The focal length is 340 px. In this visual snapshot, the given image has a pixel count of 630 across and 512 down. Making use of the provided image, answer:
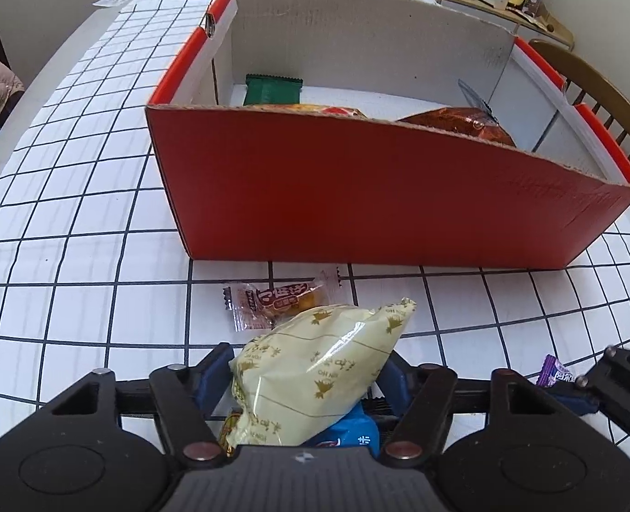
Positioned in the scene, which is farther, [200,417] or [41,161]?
[41,161]

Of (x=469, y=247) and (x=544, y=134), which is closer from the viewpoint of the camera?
(x=469, y=247)

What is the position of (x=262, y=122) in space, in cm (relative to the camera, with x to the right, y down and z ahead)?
(-1.8, -4.7, 11.3)

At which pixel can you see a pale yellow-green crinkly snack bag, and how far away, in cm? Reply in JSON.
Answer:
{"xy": [321, 366], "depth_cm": 11.1}

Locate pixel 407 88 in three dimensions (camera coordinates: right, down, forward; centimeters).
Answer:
(9.6, -17.3, 31.8)

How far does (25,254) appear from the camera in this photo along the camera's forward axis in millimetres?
183

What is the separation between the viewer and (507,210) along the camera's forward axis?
159 mm

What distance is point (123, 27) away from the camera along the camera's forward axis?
404 millimetres

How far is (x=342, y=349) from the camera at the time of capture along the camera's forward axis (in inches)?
4.49

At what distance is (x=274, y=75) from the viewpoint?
30.0cm

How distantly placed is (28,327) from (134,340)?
82 millimetres

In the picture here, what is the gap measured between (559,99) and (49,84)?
1.854ft

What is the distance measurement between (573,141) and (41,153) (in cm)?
46.4

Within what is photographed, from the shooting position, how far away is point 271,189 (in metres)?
0.146

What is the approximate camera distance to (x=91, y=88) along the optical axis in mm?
297

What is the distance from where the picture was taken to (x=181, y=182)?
0.140 m

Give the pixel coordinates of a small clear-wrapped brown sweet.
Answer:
(277, 299)

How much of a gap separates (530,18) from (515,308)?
1.109 m
